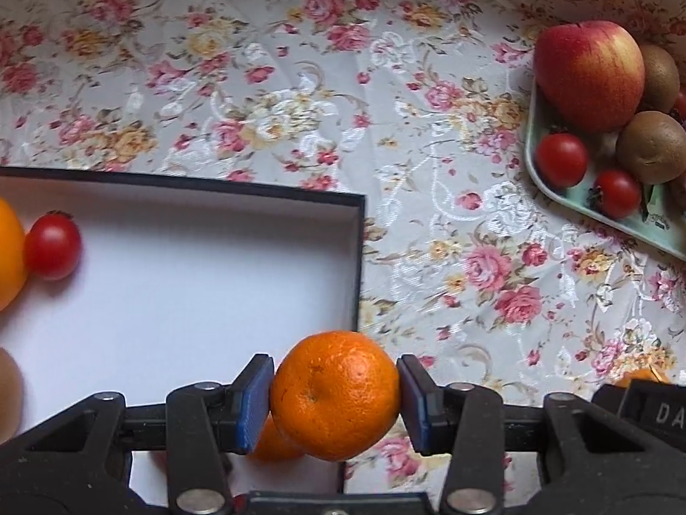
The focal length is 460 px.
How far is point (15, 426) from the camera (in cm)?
19.5
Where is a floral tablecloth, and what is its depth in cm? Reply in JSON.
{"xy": [211, 41], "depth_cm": 27.7}
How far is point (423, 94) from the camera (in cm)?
28.2
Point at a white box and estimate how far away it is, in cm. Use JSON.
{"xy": [186, 288], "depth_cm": 23.7}
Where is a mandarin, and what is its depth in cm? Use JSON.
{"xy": [334, 393], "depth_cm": 12.7}
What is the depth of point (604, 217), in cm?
26.0
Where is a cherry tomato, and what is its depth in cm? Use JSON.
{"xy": [52, 246], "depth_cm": 21.0}
